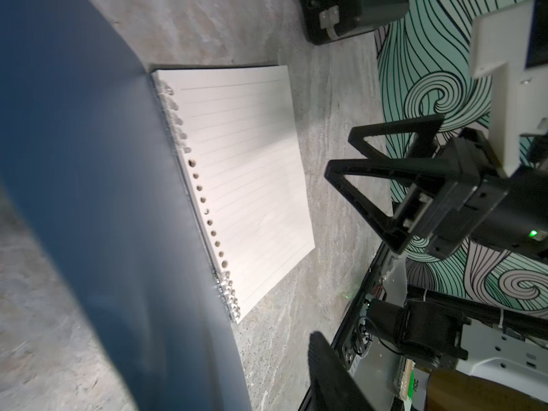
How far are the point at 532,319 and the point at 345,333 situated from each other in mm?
542

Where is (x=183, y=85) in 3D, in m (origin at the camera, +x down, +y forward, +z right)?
(-0.084, 0.170, -0.069)

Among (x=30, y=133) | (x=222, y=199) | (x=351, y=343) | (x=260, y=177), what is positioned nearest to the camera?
(x=30, y=133)

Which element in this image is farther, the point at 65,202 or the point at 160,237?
the point at 160,237

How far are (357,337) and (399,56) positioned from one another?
0.51m

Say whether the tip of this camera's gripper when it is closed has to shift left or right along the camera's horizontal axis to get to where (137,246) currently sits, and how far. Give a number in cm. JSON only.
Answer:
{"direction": "left", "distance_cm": 8.8}

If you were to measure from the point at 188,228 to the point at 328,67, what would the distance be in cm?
27.8

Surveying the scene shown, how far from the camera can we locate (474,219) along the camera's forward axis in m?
0.16

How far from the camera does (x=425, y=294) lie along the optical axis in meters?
0.70

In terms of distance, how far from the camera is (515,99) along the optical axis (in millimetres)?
149

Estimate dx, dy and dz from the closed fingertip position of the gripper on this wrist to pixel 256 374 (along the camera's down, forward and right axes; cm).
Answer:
(12.3, 15.6, -1.4)

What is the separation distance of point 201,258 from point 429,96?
53.4 centimetres

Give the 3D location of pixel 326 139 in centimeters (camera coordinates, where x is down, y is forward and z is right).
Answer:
(-8.7, 33.2, 7.3)

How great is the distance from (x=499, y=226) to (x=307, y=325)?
237 millimetres

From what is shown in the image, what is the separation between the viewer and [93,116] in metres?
0.13

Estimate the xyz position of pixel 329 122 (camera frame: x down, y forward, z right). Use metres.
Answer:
(-0.110, 0.335, 0.077)

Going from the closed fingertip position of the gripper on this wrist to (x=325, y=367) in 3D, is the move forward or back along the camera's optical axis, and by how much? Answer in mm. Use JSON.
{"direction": "back", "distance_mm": 21}

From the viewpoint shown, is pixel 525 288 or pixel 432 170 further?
pixel 525 288

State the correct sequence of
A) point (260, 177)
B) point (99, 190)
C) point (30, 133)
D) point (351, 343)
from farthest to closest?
point (351, 343), point (260, 177), point (99, 190), point (30, 133)

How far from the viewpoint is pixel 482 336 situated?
34.9cm

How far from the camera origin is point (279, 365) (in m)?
0.28

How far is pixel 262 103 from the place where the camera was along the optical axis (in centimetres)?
23.3

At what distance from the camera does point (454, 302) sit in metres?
0.66

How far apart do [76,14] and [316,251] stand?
31.4 cm

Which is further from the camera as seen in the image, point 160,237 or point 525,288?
point 525,288

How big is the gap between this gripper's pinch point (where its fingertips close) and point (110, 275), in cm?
11.0

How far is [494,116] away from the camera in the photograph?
16.6 cm
